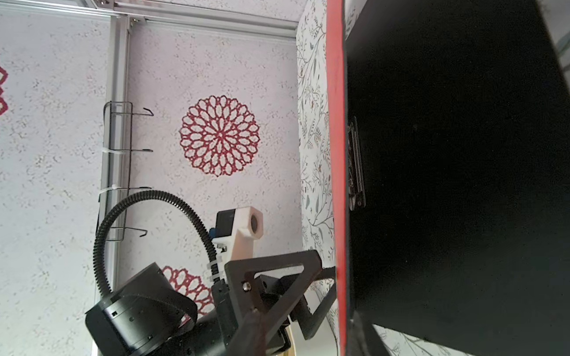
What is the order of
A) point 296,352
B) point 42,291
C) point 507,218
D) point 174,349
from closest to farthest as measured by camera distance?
point 507,218, point 174,349, point 296,352, point 42,291

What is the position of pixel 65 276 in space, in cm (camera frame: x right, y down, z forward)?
(-40.2, 16.7, 58.6)

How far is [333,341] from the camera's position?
0.43 metres

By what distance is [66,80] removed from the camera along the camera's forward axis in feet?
1.99

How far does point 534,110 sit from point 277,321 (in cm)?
20.9

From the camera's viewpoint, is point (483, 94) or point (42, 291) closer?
point (483, 94)

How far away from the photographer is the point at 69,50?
61.1 cm

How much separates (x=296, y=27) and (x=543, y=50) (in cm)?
62.4

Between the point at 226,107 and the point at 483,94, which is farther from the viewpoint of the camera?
the point at 226,107

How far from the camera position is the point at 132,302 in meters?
0.29

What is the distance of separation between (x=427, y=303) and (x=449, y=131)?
0.12m

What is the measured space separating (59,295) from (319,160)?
0.53 meters

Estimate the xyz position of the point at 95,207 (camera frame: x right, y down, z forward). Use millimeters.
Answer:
(-361, 51, 603)

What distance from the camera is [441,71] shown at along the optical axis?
19.8 cm

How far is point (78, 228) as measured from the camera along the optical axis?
0.59 metres

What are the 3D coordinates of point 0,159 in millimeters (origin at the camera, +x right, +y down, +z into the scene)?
(-517, -34, 580)

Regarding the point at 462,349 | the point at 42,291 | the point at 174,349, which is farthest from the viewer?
the point at 42,291

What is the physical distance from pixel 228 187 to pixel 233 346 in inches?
23.06

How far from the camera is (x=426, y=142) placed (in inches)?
8.49

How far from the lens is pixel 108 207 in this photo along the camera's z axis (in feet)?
1.91

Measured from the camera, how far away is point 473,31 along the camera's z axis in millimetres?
170

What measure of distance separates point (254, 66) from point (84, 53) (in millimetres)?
339

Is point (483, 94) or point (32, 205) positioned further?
point (32, 205)
